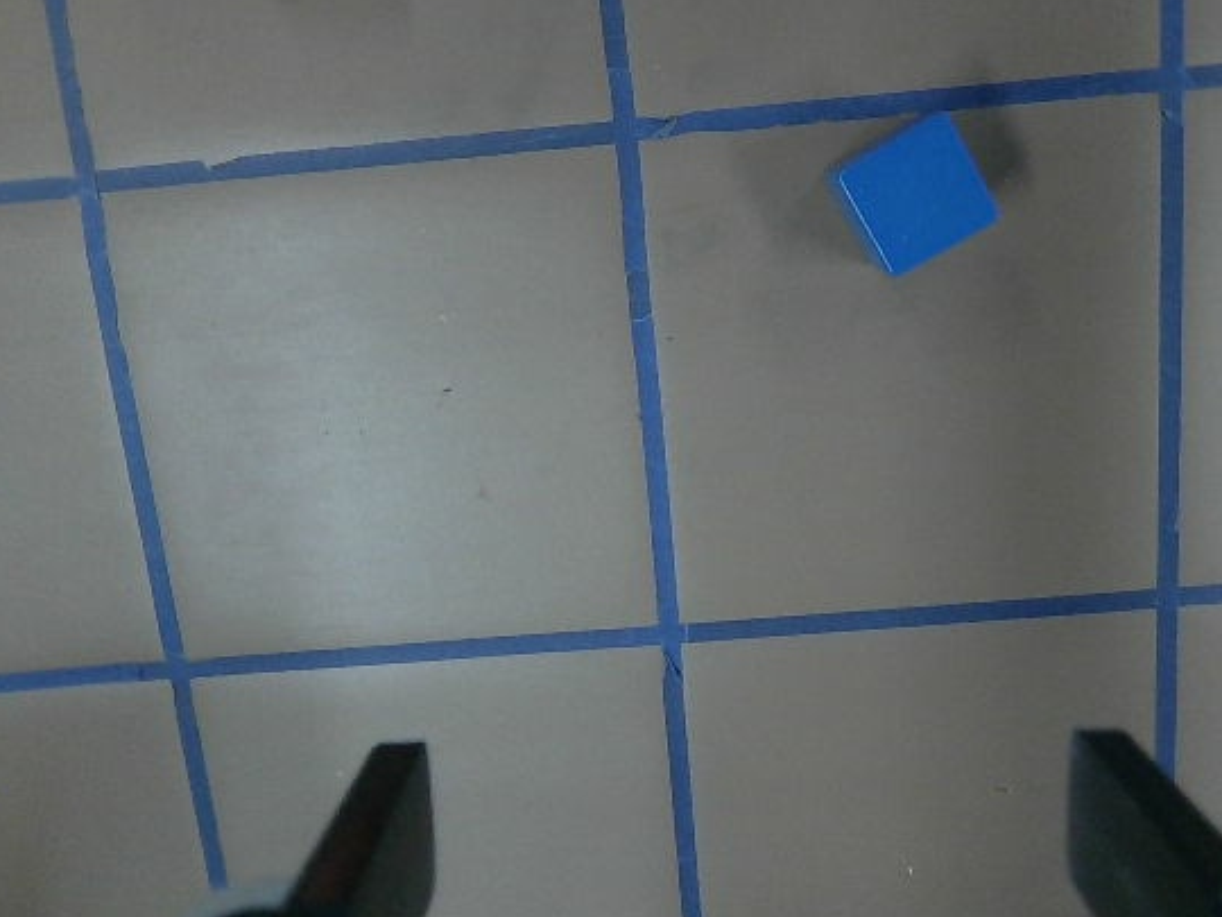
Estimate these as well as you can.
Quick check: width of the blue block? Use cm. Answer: 5.1 cm
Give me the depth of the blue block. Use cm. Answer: It's 41.9 cm away.
